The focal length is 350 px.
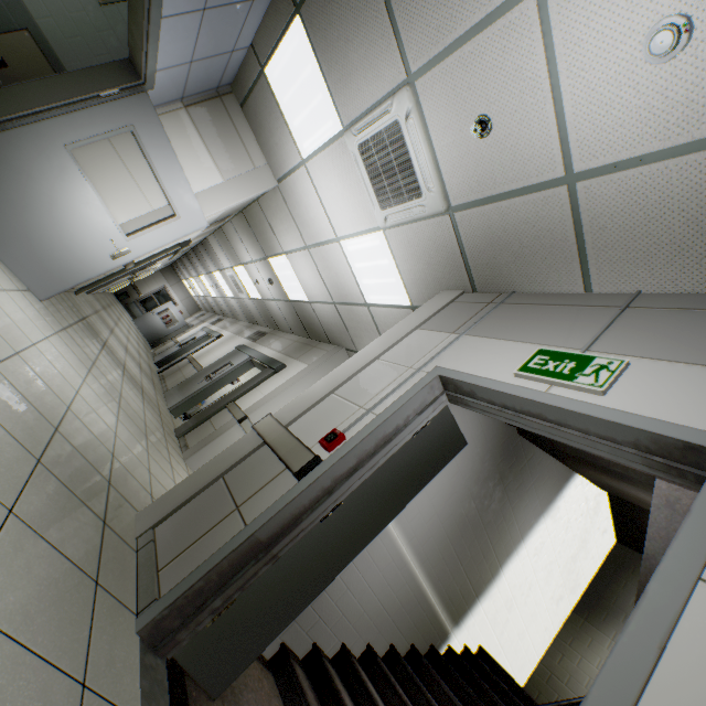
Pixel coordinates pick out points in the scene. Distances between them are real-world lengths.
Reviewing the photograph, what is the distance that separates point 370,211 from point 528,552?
5.09m

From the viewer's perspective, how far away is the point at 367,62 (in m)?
2.87

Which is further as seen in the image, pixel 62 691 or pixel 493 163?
pixel 493 163

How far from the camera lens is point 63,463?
204 centimetres

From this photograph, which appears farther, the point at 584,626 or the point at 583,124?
the point at 584,626

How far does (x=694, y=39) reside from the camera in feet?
5.07

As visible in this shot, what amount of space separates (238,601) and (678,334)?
8.85 feet

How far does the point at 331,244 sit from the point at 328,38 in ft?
7.38

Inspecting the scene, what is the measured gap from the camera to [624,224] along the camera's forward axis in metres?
2.13

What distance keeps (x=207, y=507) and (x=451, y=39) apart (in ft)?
11.2

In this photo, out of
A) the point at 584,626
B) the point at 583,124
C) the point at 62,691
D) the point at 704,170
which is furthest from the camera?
the point at 584,626

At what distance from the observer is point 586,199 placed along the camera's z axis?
2.21 metres

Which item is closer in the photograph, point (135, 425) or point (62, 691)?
point (62, 691)

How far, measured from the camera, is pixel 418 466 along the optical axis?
240 cm

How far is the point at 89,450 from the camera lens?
250 cm

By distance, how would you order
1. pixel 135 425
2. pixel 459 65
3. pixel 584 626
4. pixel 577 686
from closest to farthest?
pixel 459 65
pixel 135 425
pixel 577 686
pixel 584 626

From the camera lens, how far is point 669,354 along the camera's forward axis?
1742 millimetres

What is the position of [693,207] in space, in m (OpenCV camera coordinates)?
(1.78, -0.76, 1.85)

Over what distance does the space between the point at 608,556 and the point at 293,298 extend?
772 centimetres

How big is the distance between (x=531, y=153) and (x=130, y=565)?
3481 millimetres

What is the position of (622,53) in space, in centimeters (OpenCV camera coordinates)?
(133, -147, 174)

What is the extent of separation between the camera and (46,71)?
372 cm

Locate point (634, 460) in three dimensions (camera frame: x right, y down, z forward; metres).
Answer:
(1.22, 0.46, 1.52)
